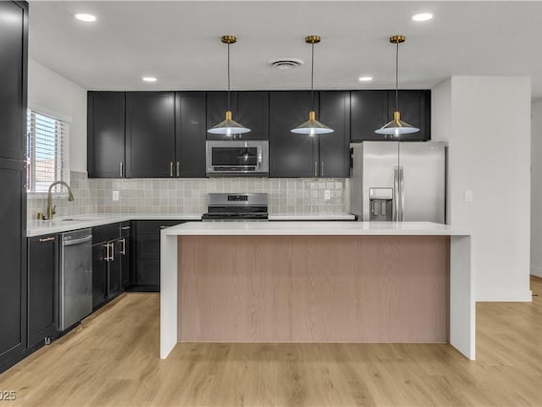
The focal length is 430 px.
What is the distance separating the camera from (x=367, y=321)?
3.31 metres

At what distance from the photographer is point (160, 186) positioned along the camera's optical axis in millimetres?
5647

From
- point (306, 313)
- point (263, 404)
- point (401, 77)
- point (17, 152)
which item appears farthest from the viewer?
point (401, 77)

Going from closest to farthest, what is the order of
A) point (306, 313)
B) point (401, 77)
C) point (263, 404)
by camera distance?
1. point (263, 404)
2. point (306, 313)
3. point (401, 77)

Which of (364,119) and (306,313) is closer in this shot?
(306,313)

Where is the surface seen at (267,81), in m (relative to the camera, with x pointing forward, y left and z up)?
(4.89, 0.04, 1.37)

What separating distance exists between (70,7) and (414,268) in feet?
10.2

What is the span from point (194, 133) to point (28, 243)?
275 cm

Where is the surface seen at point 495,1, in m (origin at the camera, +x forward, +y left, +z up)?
(2.88, -1.49, 1.34)

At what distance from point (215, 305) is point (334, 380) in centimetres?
110

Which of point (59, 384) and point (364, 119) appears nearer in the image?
point (59, 384)

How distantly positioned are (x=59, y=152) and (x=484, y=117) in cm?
464

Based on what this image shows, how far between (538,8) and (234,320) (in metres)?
3.10

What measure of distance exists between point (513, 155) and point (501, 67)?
3.22 feet

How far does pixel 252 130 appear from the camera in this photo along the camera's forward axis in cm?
529

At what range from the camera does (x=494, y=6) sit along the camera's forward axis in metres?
2.95

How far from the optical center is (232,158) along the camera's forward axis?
17.3ft

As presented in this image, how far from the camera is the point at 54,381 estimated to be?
8.55ft

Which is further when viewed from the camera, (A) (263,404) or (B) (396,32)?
(B) (396,32)

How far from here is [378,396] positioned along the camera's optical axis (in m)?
2.39

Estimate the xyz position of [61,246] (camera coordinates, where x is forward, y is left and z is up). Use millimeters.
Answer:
(3355, 1632, -331)

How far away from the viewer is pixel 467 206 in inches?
187

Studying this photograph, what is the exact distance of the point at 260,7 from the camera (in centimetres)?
295
